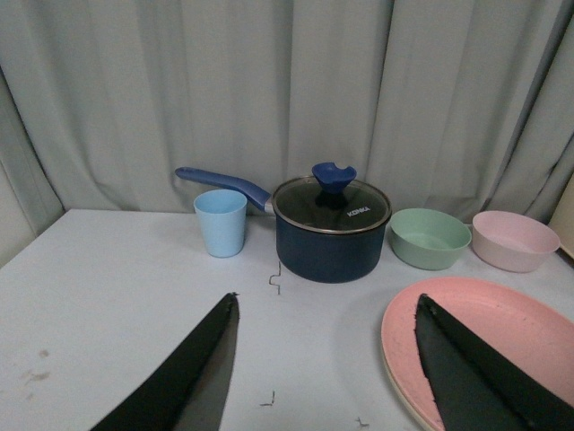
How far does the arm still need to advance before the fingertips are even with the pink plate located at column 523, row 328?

225 mm more.

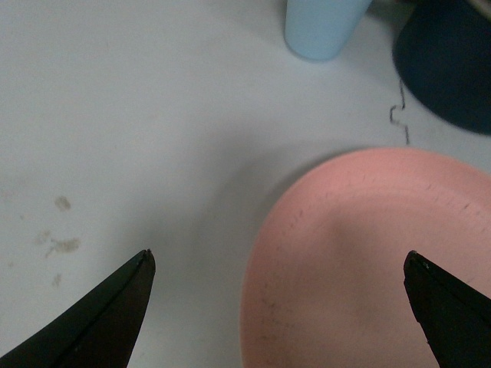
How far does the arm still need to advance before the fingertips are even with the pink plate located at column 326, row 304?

56 mm more.

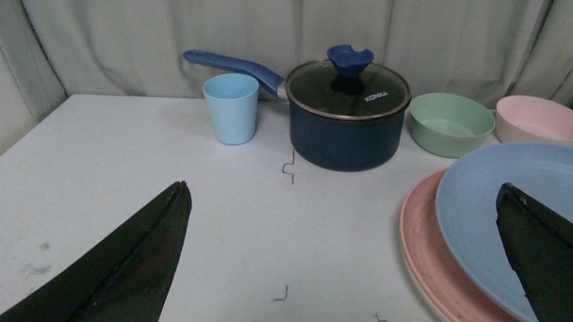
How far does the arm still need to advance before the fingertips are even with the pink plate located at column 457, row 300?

126 mm more.

